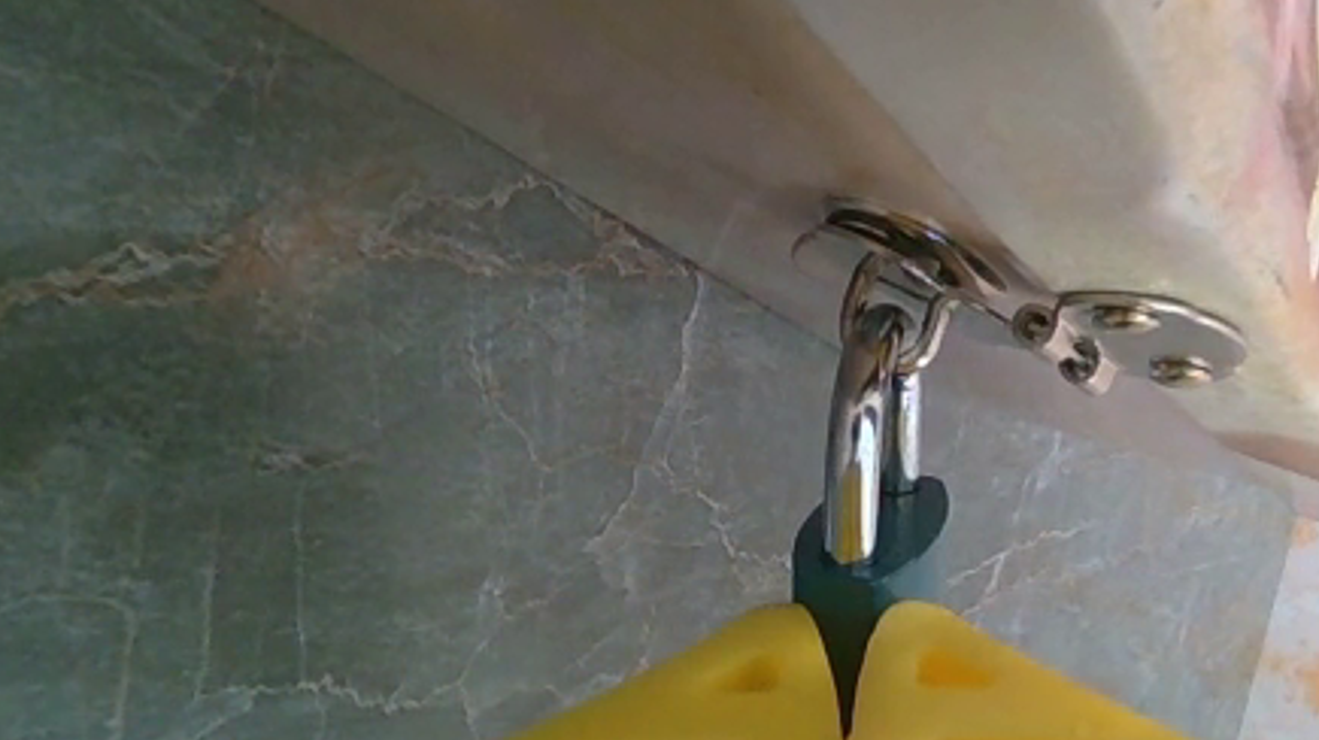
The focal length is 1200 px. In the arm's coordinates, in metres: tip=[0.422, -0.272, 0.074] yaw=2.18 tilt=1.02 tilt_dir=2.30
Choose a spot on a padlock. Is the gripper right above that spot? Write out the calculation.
Padlock: pixel (889, 553)
Where the gripper would land: (361, 474)
Gap right in the picture ≈ 0.004 m
Gap up in the picture ≈ 0.009 m (measured parallel to the ground, though from here the point appears below the landing spot)
Picture right, in the arm's axes = (cos(yaw), sin(yaw)) = (cos(2.18), sin(2.18)) = (-0.572, 0.820)
Picture up, in the arm's axes = (-sin(yaw), cos(yaw)) = (-0.820, -0.572)
Move = gap right · picture right + gap up · picture up = 0.004 · (-0.572, 0.820) + 0.009 · (-0.820, -0.572) = (-0.010, -0.002) m
New position = tip + move = (0.422, -0.272) + (-0.010, -0.002) = (0.412, -0.274) m
Distance to move = √((-0.010)² + (-0.002)²) = 0.010 m
Lined up (within 0.02 m)? 0.010 < 0.02, so yes
